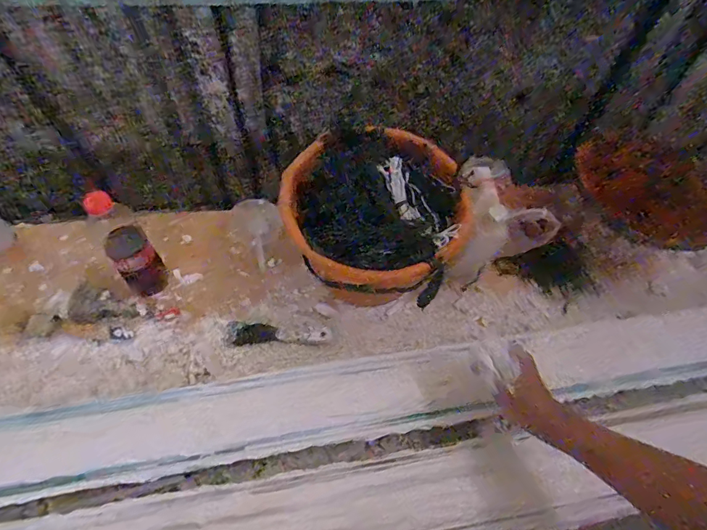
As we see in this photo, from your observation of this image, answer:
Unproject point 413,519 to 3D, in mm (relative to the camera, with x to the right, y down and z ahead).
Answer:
(77, 330, 559)

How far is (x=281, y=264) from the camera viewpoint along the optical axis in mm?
783

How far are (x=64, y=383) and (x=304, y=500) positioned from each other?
0.396m

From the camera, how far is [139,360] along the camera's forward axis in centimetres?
67.6

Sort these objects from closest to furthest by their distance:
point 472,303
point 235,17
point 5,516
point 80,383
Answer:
point 5,516
point 80,383
point 472,303
point 235,17

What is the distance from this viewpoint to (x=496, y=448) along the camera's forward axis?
22.94 inches

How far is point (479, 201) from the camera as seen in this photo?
28.57 inches

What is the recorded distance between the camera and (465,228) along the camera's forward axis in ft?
2.487

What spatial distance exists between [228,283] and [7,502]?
1.351ft

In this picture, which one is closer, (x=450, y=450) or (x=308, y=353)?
(x=450, y=450)

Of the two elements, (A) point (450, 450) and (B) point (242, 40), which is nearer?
(A) point (450, 450)

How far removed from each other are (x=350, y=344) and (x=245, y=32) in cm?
74.7

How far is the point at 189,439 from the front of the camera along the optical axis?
1.970ft

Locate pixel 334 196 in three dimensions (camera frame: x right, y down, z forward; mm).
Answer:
(-31, -107, 678)

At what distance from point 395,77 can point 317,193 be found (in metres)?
0.297

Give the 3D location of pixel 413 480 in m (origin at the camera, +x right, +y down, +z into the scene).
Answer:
(0.081, 0.290, 0.581)

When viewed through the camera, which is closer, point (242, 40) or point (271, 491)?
point (271, 491)

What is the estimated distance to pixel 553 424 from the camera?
1.690 ft

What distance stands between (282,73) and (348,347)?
71.1cm

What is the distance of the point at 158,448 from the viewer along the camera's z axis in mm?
593

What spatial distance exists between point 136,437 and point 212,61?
846mm

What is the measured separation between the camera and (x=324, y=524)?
55.0 cm

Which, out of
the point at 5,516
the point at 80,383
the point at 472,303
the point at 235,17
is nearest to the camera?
the point at 5,516
